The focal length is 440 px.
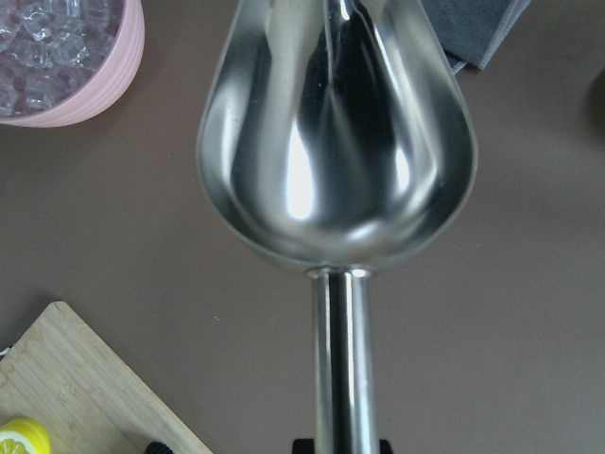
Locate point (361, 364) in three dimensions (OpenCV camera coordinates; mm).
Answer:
(14, 33, 102)

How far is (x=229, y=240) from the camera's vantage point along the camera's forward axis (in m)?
0.419

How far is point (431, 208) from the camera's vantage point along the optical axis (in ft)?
0.461

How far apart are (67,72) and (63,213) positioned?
0.139m

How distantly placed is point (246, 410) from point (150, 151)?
26.6 centimetres

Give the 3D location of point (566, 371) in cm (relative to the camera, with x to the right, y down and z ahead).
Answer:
(22.2, 12.3, 36.9)

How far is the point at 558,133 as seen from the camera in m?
0.389

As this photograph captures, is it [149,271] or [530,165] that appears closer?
[530,165]

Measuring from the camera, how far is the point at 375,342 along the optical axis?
1.283 feet

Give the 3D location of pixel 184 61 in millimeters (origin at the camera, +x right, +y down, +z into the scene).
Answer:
(-121, -167, 444)

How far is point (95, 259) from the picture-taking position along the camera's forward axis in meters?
0.435

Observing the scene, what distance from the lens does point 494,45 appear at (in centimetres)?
39.7

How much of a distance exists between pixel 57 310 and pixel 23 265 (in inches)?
2.80

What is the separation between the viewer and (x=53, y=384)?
409 mm

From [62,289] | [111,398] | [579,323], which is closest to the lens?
[579,323]

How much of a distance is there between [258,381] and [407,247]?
0.305 meters

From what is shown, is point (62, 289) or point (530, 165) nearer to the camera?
point (530, 165)

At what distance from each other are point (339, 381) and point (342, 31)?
0.356ft

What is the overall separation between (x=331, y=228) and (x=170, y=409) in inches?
13.65

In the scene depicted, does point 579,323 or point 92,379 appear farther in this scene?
point 92,379

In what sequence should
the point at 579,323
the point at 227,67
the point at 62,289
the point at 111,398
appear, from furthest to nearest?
the point at 62,289, the point at 111,398, the point at 579,323, the point at 227,67

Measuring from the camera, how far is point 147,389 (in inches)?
16.07

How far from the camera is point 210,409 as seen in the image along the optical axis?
404mm
